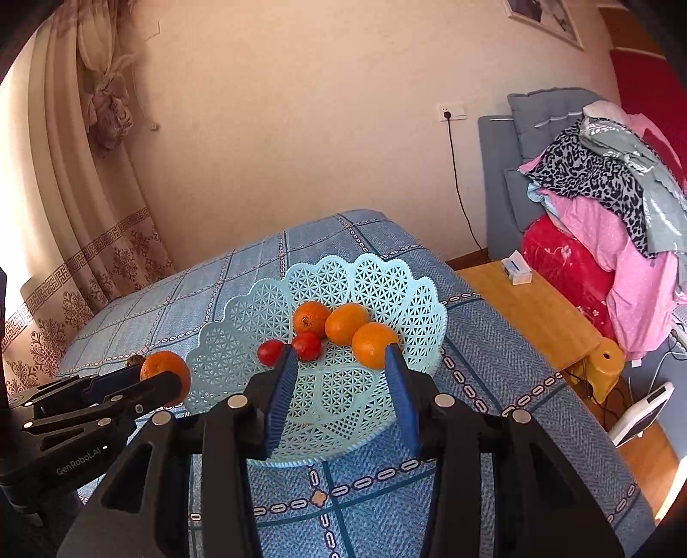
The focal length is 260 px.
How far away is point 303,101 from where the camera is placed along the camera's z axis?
92.7cm

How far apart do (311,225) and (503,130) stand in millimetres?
1238

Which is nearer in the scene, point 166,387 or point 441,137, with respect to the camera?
point 166,387

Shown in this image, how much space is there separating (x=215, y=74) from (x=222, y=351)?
46.69 inches

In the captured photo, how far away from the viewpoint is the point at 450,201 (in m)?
1.283

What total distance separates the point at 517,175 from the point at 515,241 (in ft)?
1.194

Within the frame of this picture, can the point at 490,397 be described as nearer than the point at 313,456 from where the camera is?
No

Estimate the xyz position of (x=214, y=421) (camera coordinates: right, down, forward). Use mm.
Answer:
(-38, 41, 65)

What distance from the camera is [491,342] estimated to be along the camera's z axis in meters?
0.197

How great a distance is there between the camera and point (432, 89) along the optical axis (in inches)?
38.39

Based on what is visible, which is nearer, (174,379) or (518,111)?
(174,379)

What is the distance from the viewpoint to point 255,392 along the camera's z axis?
8.3 centimetres

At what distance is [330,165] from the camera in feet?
3.588

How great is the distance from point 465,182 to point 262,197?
1.042 meters

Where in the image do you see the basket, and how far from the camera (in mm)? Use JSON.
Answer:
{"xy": [382, 283], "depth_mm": 249}

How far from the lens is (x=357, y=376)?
20.6cm

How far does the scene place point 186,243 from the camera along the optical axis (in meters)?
1.115

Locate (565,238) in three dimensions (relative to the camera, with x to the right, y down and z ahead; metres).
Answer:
(0.989, -0.200, 0.838)
